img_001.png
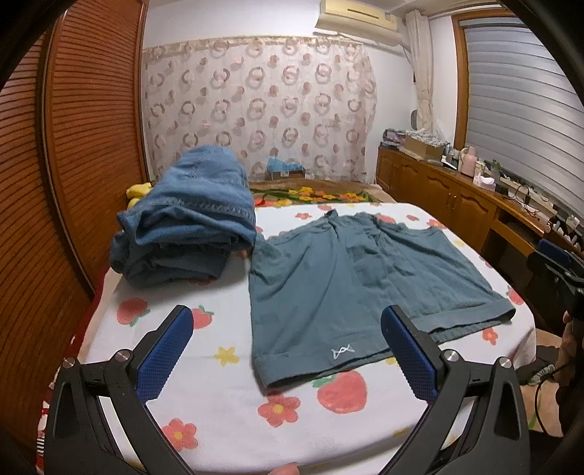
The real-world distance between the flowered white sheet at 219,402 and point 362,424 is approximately 12 cm.
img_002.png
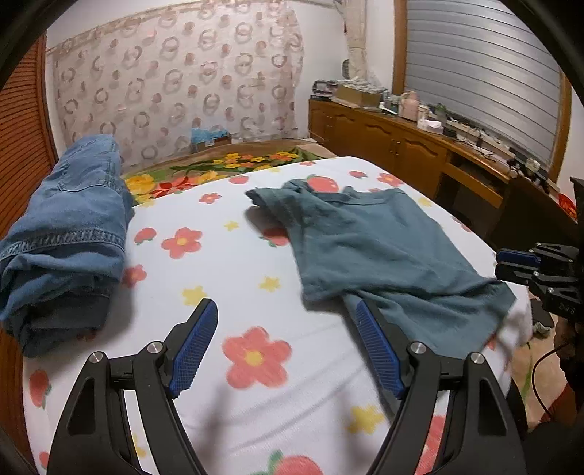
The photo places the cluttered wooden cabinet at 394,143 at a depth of 123 cm.
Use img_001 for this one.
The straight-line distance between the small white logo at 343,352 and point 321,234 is 22 cm.
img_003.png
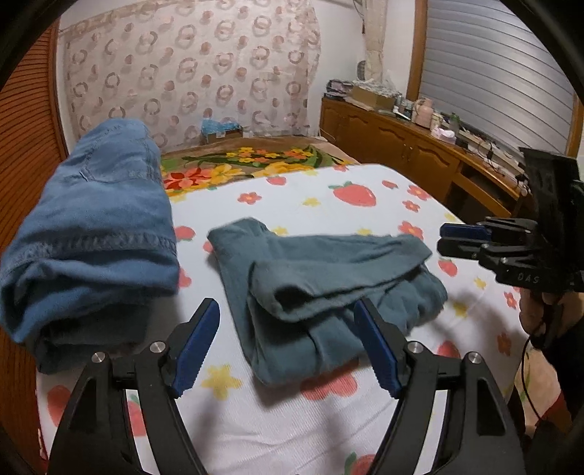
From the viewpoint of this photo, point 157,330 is 16 cm away.
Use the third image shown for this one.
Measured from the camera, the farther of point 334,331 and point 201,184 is point 201,184.
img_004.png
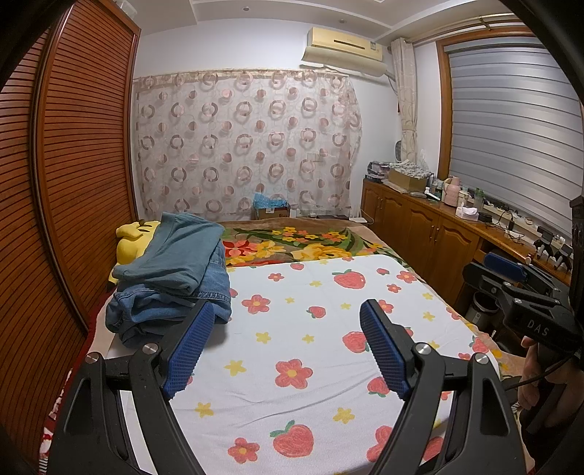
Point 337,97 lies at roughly 176 cm from the camera.
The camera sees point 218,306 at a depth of 30 cm.
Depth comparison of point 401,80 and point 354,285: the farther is point 401,80.
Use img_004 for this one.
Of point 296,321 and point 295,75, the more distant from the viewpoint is point 295,75.
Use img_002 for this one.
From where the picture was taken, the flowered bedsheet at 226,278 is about 21 cm away.
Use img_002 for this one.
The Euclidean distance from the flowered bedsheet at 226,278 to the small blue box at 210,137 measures 174 cm.
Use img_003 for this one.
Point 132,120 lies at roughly 21 cm from the camera.
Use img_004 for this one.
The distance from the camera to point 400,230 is 169 cm.
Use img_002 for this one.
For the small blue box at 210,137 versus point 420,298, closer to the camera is point 420,298.
